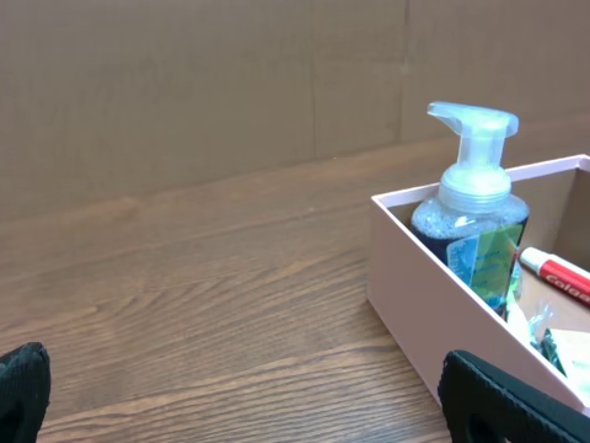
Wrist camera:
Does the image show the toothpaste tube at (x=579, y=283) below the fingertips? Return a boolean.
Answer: false
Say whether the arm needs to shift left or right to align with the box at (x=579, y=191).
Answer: right
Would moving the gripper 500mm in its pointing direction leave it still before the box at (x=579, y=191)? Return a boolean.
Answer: false
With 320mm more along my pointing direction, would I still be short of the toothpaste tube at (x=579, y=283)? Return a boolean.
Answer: false
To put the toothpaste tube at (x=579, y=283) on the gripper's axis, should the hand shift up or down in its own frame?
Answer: down
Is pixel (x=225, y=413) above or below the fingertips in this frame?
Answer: below
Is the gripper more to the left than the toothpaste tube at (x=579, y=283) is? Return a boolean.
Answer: true
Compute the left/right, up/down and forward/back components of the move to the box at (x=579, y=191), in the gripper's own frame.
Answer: right 276mm, then down 49mm, then forward 237mm
